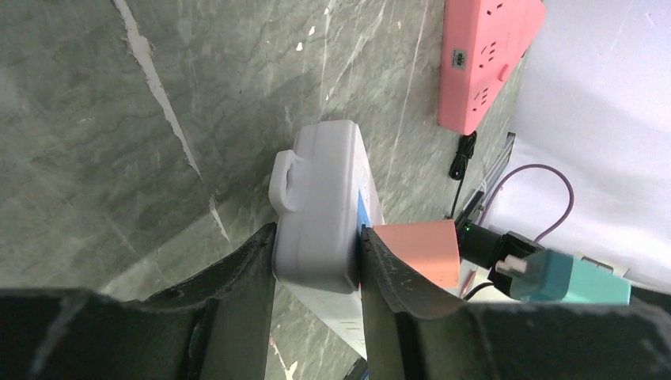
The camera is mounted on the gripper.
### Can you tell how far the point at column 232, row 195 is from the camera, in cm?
Roughly 15.9 centimetres.

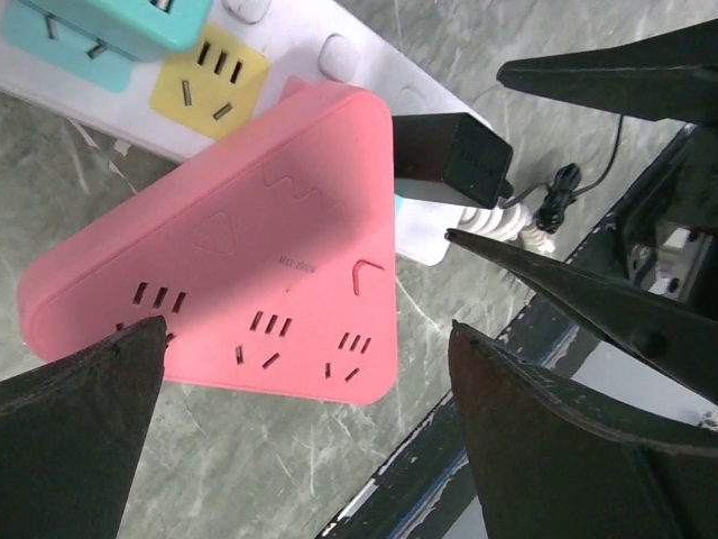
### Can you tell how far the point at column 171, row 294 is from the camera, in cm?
Roughly 14.7 centimetres.

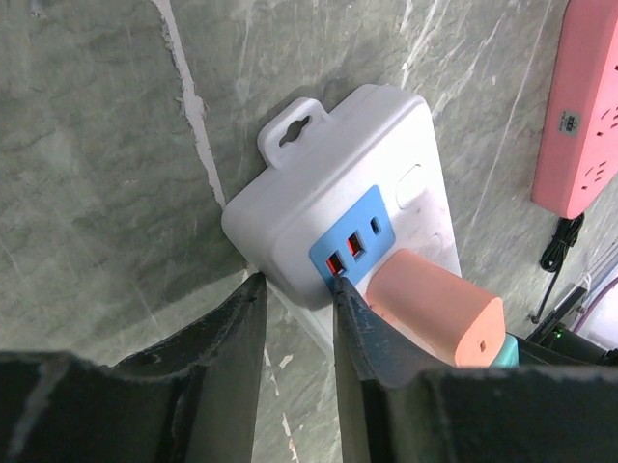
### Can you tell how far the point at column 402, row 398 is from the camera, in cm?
Roughly 4.1 centimetres.

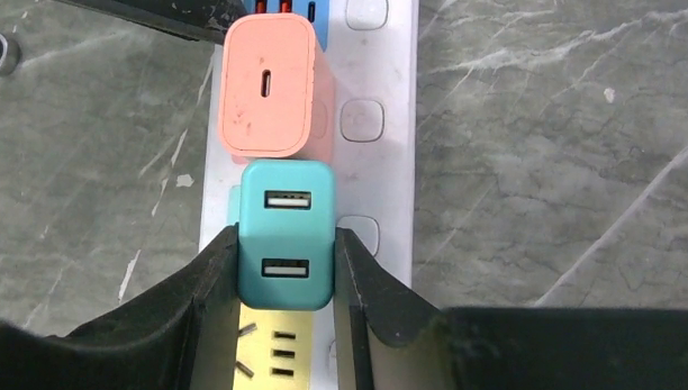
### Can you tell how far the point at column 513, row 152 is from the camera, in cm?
Roughly 19.7 centimetres.

